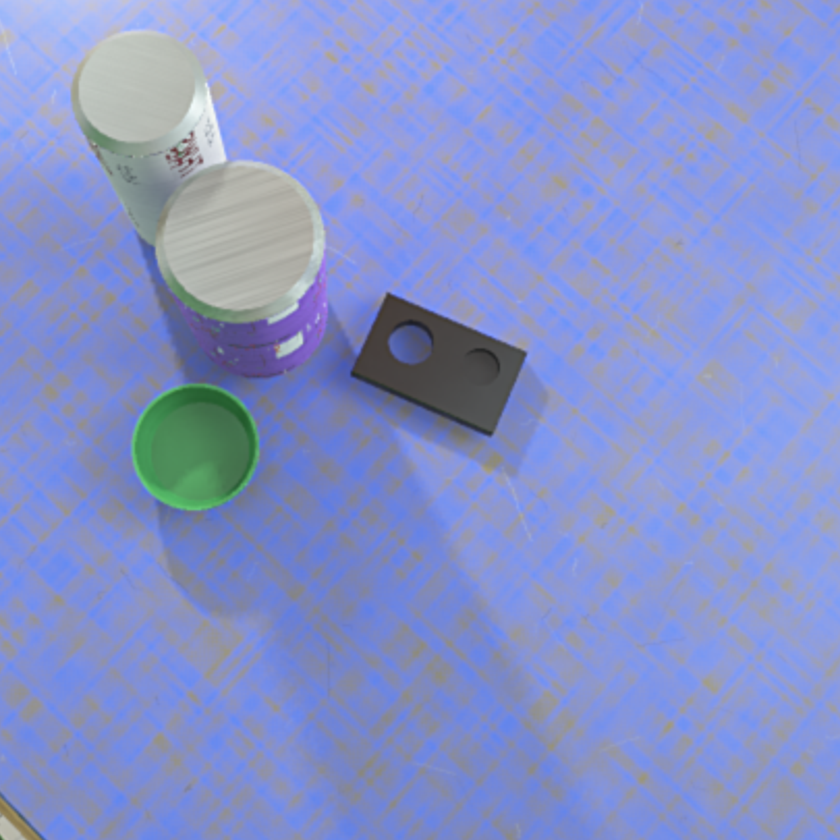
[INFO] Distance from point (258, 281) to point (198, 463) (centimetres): 13 cm
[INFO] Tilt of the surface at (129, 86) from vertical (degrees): 90 degrees
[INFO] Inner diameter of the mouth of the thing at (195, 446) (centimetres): 6 cm
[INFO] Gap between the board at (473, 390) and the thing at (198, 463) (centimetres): 5 cm
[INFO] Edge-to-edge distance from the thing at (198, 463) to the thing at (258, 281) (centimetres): 1 cm
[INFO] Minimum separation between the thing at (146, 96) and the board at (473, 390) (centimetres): 9 cm
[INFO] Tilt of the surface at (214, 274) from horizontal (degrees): 0 degrees
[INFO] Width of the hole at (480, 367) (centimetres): 2 cm
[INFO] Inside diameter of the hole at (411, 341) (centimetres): 2 cm
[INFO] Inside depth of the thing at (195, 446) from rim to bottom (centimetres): 2 cm
